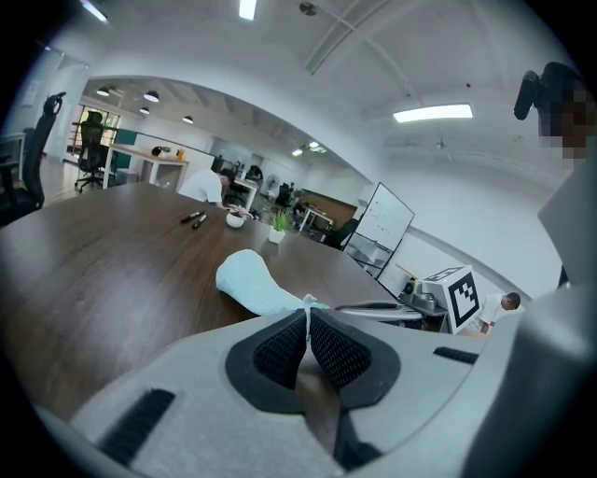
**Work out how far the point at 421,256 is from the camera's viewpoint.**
2162 mm.

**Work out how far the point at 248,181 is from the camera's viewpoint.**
2829 mm.

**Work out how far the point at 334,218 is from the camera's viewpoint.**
4717 mm.

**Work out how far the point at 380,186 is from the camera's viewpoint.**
1932 mm.

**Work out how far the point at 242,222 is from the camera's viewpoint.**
470 mm.

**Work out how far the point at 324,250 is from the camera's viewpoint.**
713 mm.

